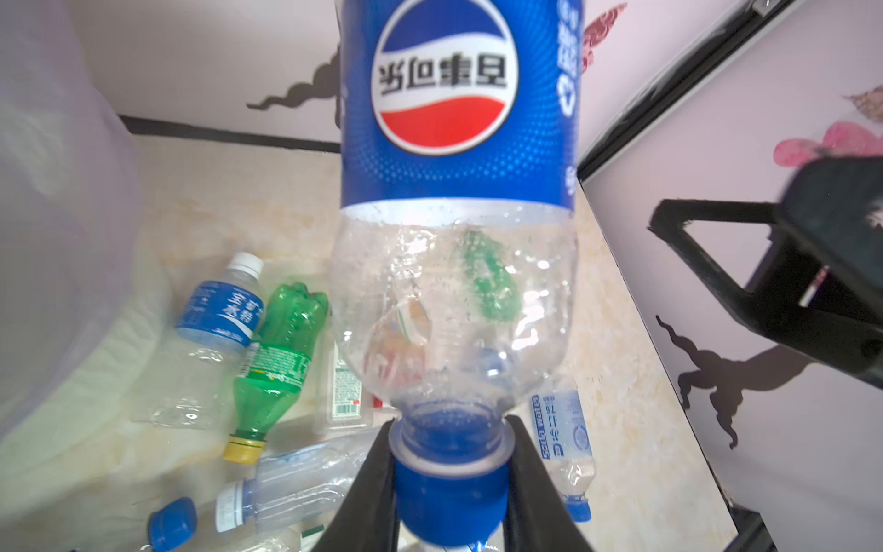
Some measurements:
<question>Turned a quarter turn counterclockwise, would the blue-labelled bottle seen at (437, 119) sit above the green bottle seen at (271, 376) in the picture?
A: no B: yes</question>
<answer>B: yes</answer>
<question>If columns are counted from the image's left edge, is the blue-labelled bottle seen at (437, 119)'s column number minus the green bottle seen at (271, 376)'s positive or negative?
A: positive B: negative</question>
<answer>A: positive</answer>
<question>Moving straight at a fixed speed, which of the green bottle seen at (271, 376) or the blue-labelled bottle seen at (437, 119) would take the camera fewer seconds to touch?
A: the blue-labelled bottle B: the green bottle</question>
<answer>A: the blue-labelled bottle</answer>
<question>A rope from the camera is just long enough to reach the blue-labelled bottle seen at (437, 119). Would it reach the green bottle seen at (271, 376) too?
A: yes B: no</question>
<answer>B: no</answer>
